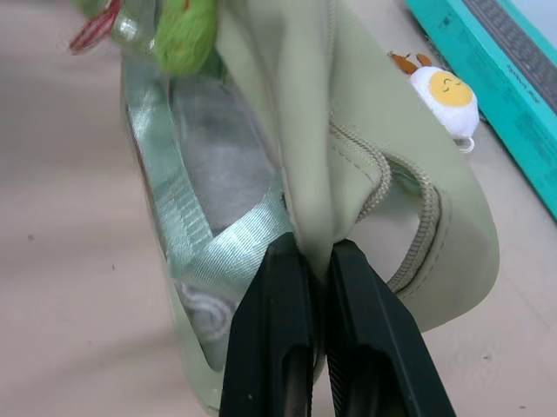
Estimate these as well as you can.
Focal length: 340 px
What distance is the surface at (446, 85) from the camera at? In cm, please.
~35.4 cm
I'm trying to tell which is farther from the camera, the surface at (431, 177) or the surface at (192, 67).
the surface at (192, 67)
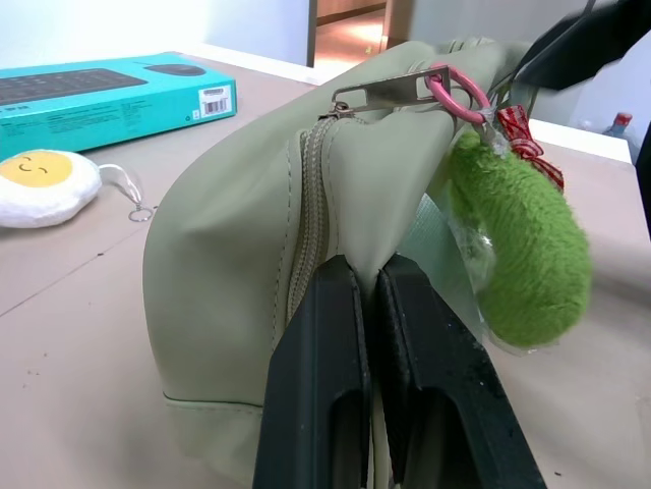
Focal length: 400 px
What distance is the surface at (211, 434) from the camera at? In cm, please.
~12.4 cm
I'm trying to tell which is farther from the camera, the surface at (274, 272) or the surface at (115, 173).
the surface at (115, 173)
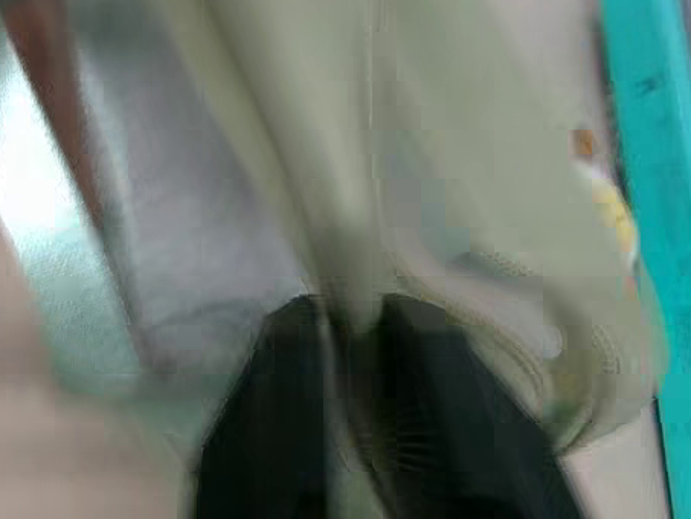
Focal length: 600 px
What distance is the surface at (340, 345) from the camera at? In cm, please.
~8.7 cm
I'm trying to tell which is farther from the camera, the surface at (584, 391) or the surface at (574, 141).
the surface at (574, 141)
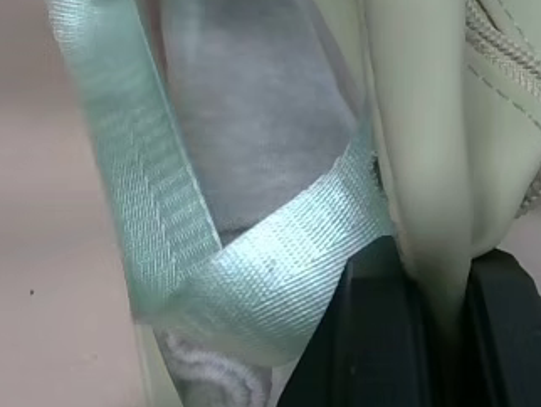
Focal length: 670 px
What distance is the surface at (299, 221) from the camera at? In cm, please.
~10.4 cm
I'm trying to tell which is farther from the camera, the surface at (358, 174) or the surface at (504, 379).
the surface at (358, 174)
